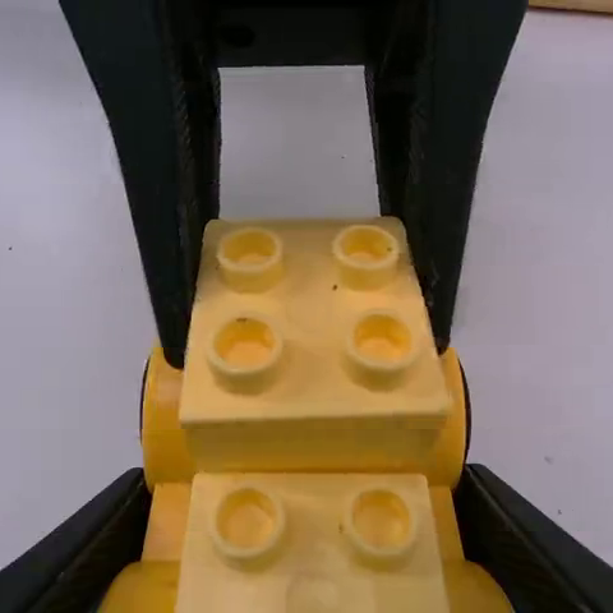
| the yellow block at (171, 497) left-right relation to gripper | Left. |
